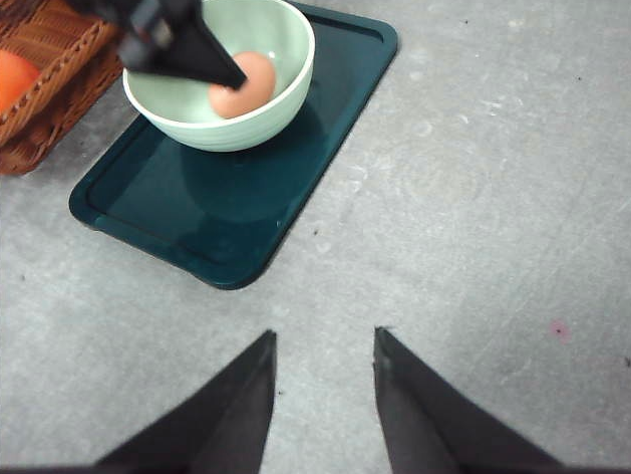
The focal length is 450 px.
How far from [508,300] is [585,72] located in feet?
0.675

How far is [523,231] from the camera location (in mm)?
291

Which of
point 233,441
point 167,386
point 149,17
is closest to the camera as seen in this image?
point 233,441

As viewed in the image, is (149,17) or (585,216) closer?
(149,17)

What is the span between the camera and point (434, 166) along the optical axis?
323 millimetres

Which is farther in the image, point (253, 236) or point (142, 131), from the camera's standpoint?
point (142, 131)

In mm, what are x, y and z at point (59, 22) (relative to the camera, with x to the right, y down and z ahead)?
(-251, -210, 450)

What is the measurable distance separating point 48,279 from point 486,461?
1.062ft

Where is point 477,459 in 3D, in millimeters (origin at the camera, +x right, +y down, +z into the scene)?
(24, 33, 67)

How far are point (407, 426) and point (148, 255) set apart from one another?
26.4 centimetres

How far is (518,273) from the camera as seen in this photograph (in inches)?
10.94

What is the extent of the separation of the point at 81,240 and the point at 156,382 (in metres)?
0.124

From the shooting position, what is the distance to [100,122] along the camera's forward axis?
0.384m

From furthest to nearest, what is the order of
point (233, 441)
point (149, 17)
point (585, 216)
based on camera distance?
point (585, 216) → point (149, 17) → point (233, 441)

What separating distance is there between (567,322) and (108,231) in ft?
0.983

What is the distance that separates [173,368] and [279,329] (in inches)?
2.63

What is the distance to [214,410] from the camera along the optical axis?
0.083 m

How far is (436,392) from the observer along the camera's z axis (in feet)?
0.291

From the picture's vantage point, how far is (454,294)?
0.906ft

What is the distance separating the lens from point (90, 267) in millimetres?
316

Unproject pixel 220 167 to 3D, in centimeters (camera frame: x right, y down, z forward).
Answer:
(-7.1, -5.2, 34.2)

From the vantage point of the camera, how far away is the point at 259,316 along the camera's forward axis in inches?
11.19
